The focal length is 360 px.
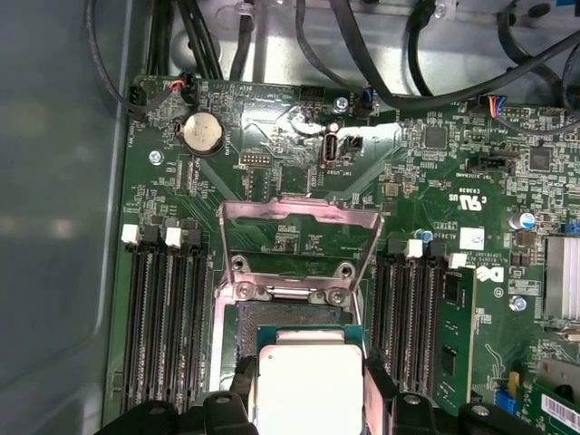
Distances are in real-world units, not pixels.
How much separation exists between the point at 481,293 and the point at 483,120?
0.306ft

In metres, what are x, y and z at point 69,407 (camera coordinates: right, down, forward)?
(-0.097, 0.081, 0.156)

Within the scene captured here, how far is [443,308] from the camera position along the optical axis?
179 mm

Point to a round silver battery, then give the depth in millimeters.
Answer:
[201,134], 182 millimeters

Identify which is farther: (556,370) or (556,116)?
(556,116)

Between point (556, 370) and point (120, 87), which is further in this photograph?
point (120, 87)

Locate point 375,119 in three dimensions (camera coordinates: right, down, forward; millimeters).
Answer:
(46, -55, 192)

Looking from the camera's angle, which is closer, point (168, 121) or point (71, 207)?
point (71, 207)

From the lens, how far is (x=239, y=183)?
18.8 centimetres

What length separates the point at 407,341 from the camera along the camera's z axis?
18.4cm

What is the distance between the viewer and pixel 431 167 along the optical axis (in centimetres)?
19.1

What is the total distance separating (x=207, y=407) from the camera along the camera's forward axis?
101 mm

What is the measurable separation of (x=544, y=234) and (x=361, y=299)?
0.348ft

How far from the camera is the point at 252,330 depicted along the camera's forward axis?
0.590 feet

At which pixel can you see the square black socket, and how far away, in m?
(287,317), 0.182 m

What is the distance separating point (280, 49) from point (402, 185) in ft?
0.34

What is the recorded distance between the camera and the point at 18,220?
115 mm

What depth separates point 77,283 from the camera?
0.15 meters

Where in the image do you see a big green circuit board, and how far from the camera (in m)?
(418,181), 0.191 m

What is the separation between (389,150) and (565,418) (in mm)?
141
